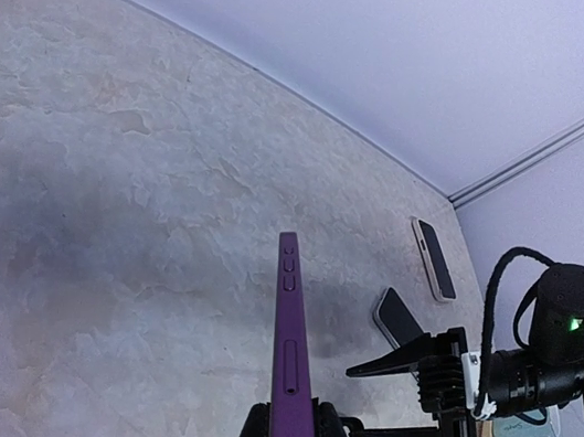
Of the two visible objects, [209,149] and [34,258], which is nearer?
[34,258]

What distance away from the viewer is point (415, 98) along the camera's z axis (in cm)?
65.3

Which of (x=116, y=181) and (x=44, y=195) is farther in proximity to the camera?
(x=116, y=181)

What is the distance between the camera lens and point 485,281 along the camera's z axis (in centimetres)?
83.2

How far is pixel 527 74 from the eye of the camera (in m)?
0.611

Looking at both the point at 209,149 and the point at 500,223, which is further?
the point at 500,223

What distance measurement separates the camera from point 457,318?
24.94 inches

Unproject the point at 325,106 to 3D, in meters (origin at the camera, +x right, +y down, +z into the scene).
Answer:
(0.057, -0.193, 0.652)

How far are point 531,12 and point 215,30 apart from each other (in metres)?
0.501

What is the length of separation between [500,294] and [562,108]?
0.447m

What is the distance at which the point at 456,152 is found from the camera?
2.635ft

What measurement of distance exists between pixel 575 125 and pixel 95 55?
3.168 ft

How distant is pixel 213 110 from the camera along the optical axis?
1.377 ft

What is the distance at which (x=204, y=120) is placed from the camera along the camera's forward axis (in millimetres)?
401

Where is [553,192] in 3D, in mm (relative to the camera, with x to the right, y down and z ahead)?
(623, -64, 785)

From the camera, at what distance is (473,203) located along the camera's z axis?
937 mm

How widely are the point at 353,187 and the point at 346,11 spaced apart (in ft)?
0.837

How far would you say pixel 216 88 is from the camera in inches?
17.44

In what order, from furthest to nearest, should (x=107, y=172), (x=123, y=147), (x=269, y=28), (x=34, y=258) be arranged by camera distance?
(x=269, y=28) > (x=123, y=147) > (x=107, y=172) > (x=34, y=258)

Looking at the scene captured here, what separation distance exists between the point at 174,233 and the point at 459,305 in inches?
22.07

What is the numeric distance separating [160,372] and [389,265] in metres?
0.372

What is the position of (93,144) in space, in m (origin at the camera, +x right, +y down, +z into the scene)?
(-0.163, -0.062, 0.289)

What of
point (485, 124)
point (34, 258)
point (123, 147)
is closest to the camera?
point (34, 258)
